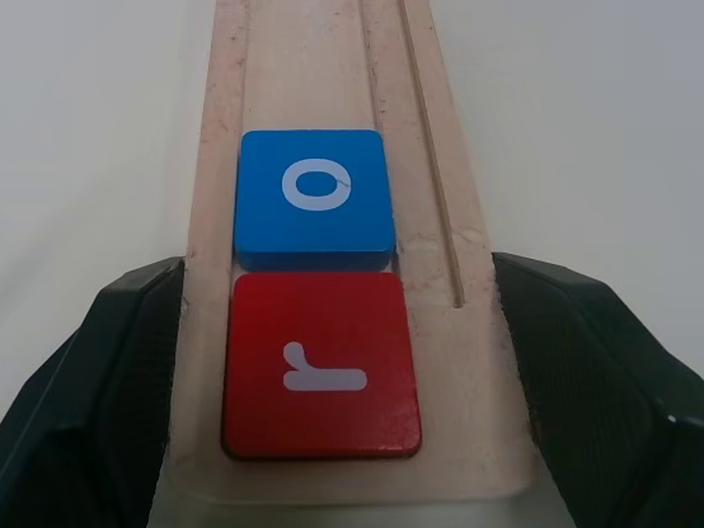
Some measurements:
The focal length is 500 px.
If the wooden tray seen at [327, 42] stays put, does the red block seen at [320, 382] need a nudge closer to the camera or farther from the camera to meet it? Answer: farther
To bring the wooden tray seen at [327, 42] over to the red block seen at [320, 382], does the robot need to move it down or up in the image? Answer: down
Would a finger opening of 60 millimetres be wide enough for the red block seen at [320, 382]? Answer: yes
